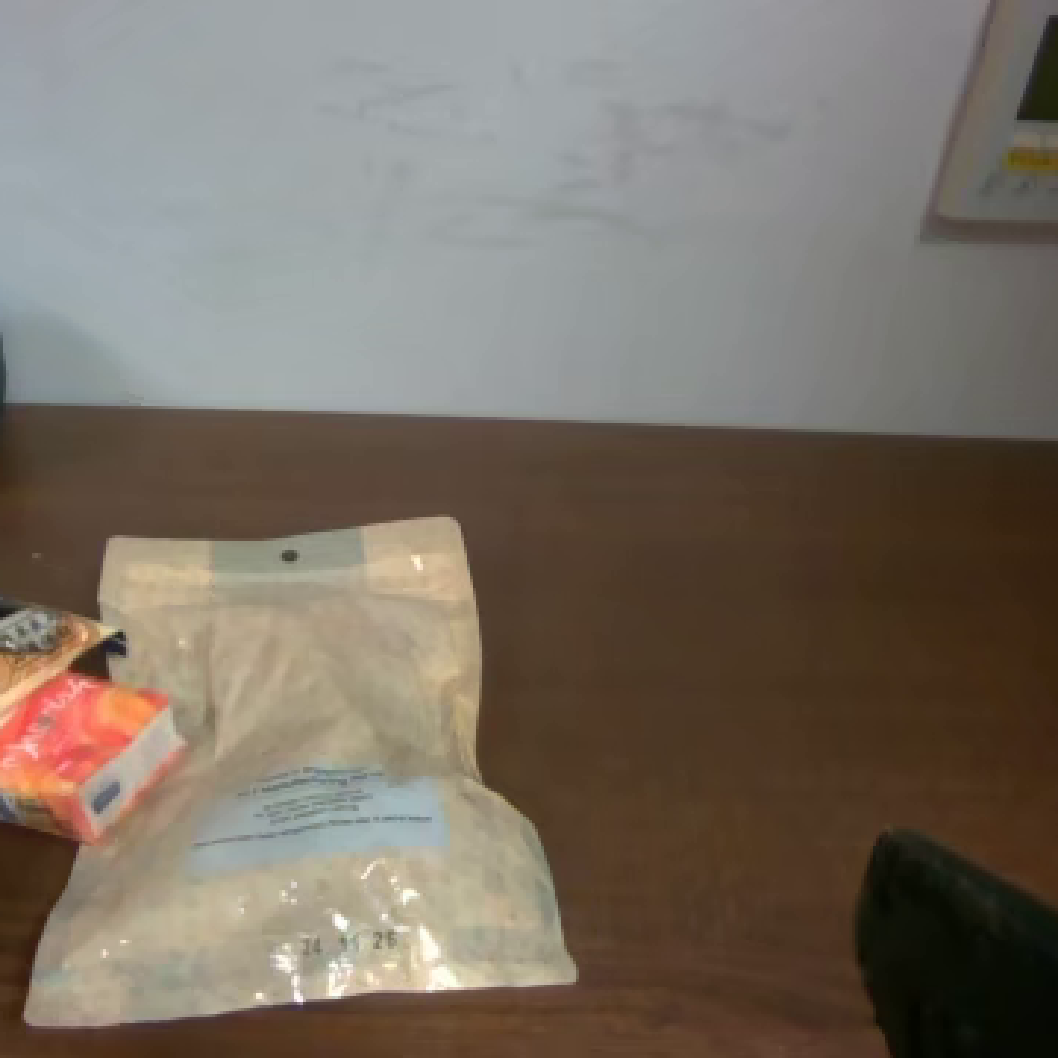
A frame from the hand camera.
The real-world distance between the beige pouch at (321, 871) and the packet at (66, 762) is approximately 9 centimeters.
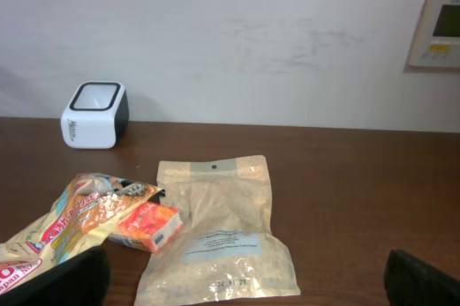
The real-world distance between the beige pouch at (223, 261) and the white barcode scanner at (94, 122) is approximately 36 centimeters.
